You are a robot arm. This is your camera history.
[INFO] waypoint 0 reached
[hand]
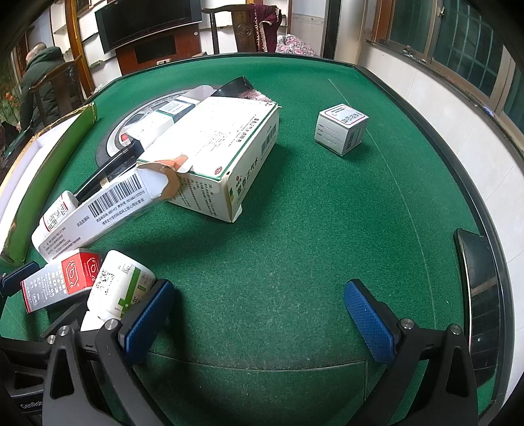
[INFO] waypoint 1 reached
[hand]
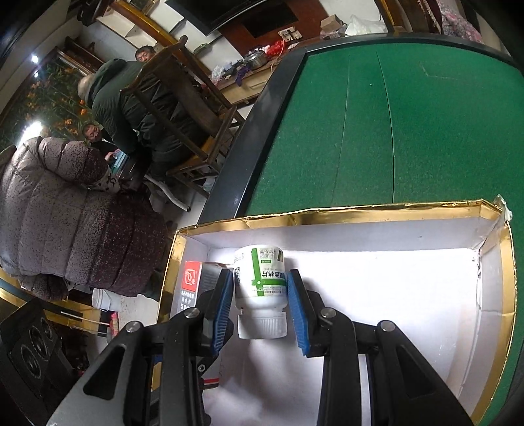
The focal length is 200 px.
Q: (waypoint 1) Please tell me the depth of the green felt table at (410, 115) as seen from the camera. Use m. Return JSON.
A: {"answer_m": 0.128}
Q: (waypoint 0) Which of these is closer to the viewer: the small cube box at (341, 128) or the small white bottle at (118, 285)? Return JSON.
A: {"answer": "small white bottle"}
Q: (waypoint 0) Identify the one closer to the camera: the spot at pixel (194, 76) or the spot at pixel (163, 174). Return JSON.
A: {"answer": "spot at pixel (163, 174)"}
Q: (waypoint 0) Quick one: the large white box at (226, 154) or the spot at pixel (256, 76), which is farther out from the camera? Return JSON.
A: {"answer": "spot at pixel (256, 76)"}
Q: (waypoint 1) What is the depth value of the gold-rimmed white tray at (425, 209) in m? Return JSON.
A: {"answer_m": 0.069}
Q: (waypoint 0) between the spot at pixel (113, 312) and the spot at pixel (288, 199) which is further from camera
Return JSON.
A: {"answer": "spot at pixel (288, 199)"}
